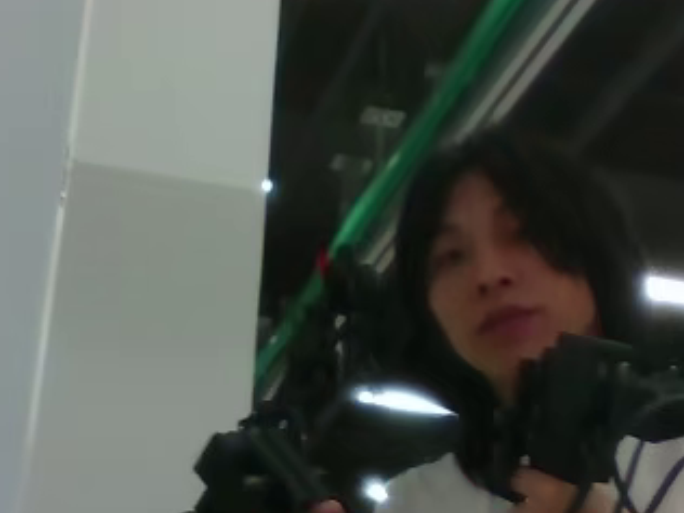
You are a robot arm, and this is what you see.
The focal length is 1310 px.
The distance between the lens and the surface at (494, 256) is 1.15m.
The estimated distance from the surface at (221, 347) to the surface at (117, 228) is 0.24m.
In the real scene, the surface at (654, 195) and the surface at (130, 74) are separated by 3.63m, point to point.
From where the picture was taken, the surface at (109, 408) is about 1.88m away.
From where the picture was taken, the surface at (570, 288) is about 1.14m away.
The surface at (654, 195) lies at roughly 5.36m from the camera.
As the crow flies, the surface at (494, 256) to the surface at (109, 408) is 0.89m.
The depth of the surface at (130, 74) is 2.08m.
